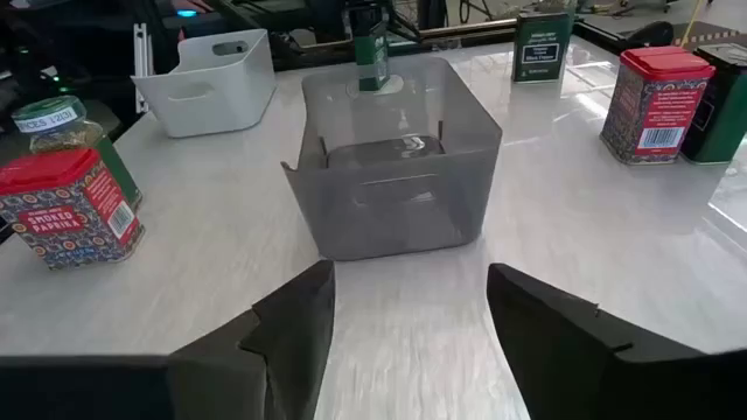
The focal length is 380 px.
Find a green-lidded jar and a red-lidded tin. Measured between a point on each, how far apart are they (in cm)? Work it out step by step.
Green-lidded jar: pixel (717, 130), depth ≈ 31.3 cm
Red-lidded tin: pixel (665, 75), depth ≈ 29.7 cm
Difference across the image ≈ 6.8 cm
Depth difference = 31.3 - 29.7 = 1.6 cm
Distance = √(difference across the image² + depth difference²) = √(6.8² + 1.6²) = 7.0 cm
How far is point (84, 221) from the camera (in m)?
0.283
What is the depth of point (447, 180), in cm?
24.0
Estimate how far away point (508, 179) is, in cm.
35.1
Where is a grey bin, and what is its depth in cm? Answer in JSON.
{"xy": [392, 202], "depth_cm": 24.8}
